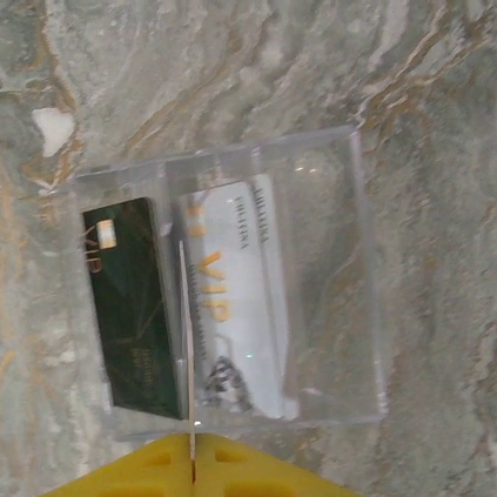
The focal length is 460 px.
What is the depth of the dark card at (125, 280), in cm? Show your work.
Actual size ≈ 8.3 cm
Opposite edges: (115, 205), (144, 412)
Size in pixels = √((144 − 115)² + (412 − 205)²) = 209 px
Depth = focal length × actual size ÷ size in pixels = 460 × 8.3 ÷ 209 = 18.3 cm
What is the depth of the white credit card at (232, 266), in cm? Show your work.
Actual size ≈ 8.4 cm
Opposite edges: (224, 184), (248, 411)
Size in pixels = √((248 − 224)² + (411 − 184)²) = 228 px
Depth = focal length × actual size ÷ size in pixels = 460 × 8.4 ÷ 228 = 16.9 cm
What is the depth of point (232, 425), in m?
0.21
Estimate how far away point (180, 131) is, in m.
0.21
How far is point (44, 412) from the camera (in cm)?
21.8
